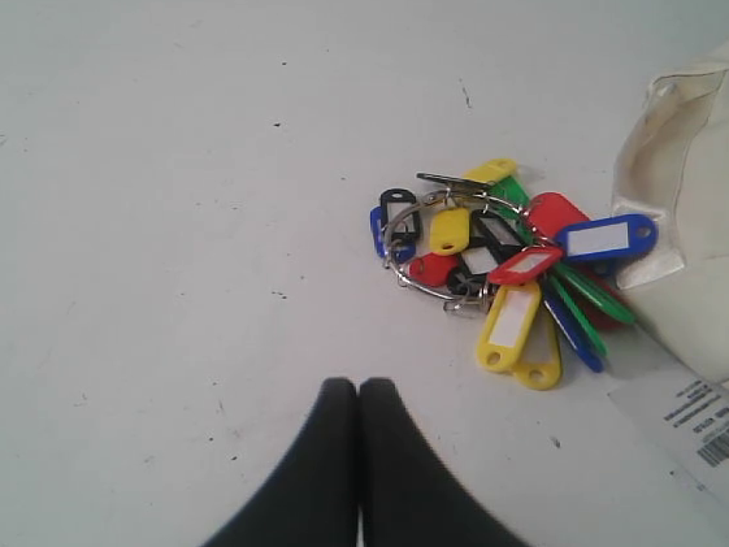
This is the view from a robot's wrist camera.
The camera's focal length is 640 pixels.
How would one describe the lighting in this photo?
Soft, even and fairly muted
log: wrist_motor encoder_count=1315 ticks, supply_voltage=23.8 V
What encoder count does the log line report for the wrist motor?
The log line reports an encoder count of 1315 ticks.
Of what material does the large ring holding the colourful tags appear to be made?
The large ring appears to be made of metal.
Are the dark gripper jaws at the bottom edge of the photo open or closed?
Closed, or very nearly so
What's the range from the camera to the key tags at (506,270)?
29.1 centimeters
